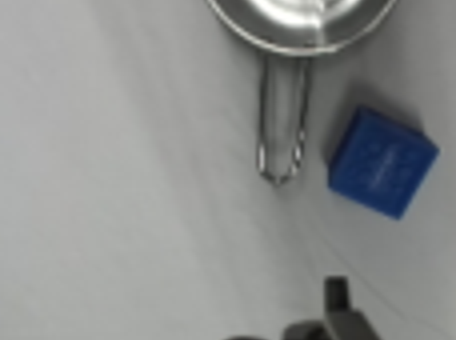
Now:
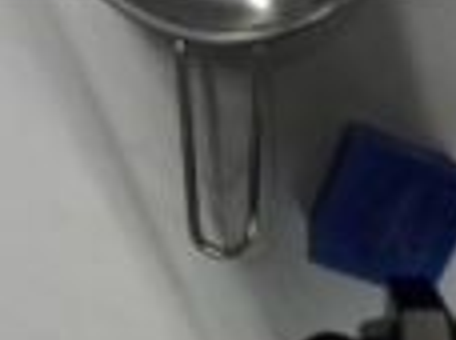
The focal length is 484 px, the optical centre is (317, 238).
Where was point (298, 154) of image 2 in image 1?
[325, 123]
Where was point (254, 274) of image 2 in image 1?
[289, 201]
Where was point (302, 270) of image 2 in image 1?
[320, 196]
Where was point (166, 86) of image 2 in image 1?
[246, 73]
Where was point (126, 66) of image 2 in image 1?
[222, 58]
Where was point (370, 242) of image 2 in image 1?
[366, 179]
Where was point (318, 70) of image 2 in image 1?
[343, 70]
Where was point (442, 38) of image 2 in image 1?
[423, 56]
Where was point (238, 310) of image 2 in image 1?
[276, 224]
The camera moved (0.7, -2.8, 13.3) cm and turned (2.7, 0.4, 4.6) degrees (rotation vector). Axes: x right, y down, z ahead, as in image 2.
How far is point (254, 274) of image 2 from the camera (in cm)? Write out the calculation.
Match in image 1: (289, 201)
Lens distortion: small
Without the rotation = (289, 201) rotated by (-2.7, -0.4, -4.6) degrees = (284, 226)
Parallax in y = 226 − 274 = -48 px
Pixels from centre = 226 − 238 = -12 px
Depth = (focal length × move down − pixels from centre × move ahead) ÷ parallax = (484 × (-2.8) − (-12) × 13.3) ÷ (-48) = (-1355.2 − (-159.6)) ÷ (-48) = -1195.6 ÷ (-48) = 24.9 cm
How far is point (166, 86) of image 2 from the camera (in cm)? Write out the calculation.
Match in image 1: (246, 73)
Lens distortion: small
Without the rotation = (246, 73) rotated by (-2.7, -0.4, -4.6) degrees = (232, 104)
Parallax in x = 232 − 166 = 66 px
Pixels from centre = 232 − 317 = -85 px
Depth = (focal length × move right − pixels from centre × move ahead) ÷ parallax = (484 × 0.7 − (-85) × 13.3) ÷ 66 = (338.8 − (-1130.5)) ÷ 66 = 1469.3 ÷ 66 = 22.3 cm
